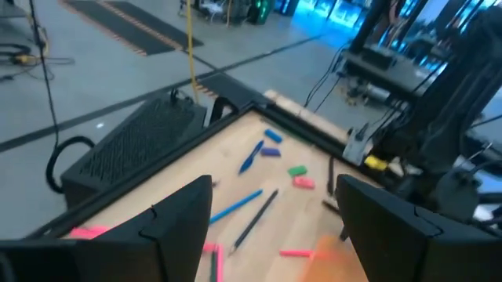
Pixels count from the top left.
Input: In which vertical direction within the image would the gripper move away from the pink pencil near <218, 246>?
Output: up
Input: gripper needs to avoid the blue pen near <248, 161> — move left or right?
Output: right
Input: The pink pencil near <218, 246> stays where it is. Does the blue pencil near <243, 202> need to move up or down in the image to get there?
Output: down
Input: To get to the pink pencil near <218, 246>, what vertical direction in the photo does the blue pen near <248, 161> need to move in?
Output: down
